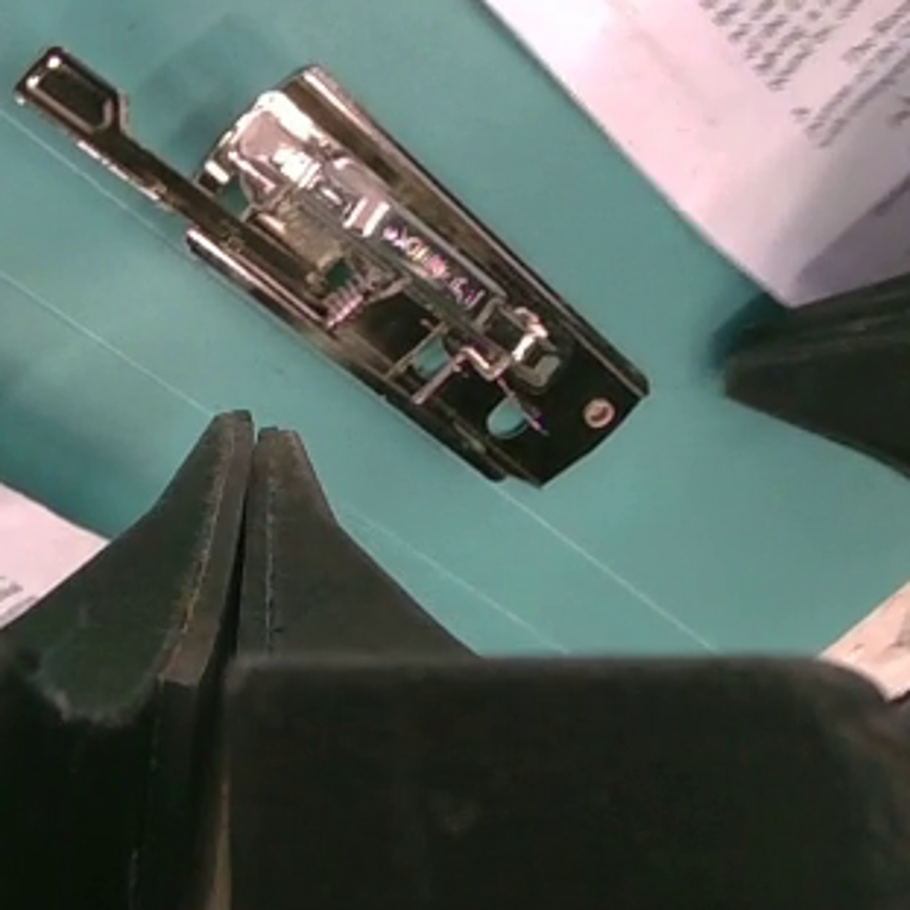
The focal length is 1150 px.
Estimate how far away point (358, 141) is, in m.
0.18
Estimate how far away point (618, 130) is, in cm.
19.5
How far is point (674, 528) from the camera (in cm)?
24.6
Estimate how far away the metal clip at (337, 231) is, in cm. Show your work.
Real span ≈ 3.4 cm
Opposite edges: (269, 309), (406, 153)
Span in the image = √((406 − 269)² + (309 − 153)²) = 208 px
Distance from the camera = focal length × real span ÷ span in the image = 1150 × 3.4 ÷ 208 = 18.8 cm
